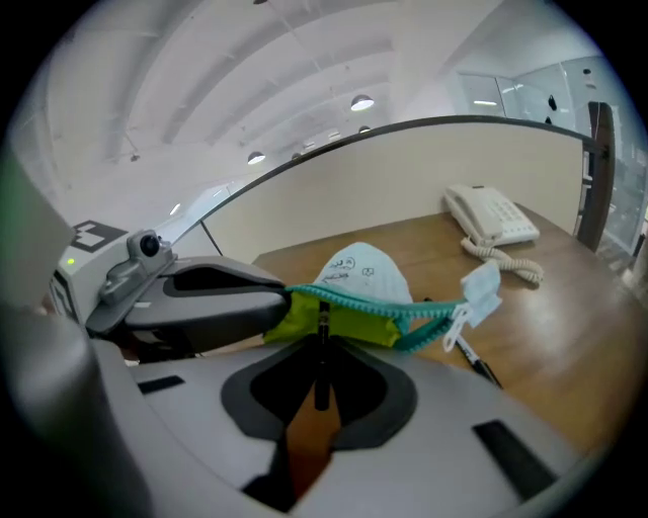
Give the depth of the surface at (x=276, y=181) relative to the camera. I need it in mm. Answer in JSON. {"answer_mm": 461}
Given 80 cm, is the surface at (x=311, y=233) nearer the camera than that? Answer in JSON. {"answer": true}
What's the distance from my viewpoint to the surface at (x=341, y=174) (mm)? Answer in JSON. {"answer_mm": 410}
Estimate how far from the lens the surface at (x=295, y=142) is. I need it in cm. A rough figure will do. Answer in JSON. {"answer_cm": 397}
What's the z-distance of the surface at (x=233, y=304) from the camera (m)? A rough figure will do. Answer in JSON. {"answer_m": 0.08}
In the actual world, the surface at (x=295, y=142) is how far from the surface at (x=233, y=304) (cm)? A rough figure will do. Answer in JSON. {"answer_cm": 544}
